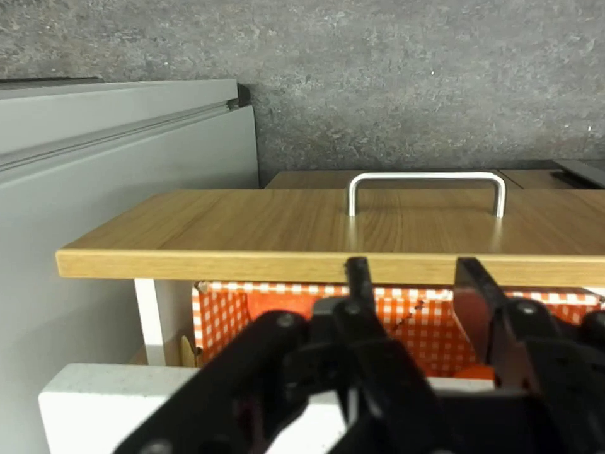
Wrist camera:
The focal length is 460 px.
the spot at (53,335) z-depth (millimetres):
397
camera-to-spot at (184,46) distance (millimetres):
1094
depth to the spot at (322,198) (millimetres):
365
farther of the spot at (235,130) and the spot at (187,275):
spot at (235,130)
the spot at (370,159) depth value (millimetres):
1107
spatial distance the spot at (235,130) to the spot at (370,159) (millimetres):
341
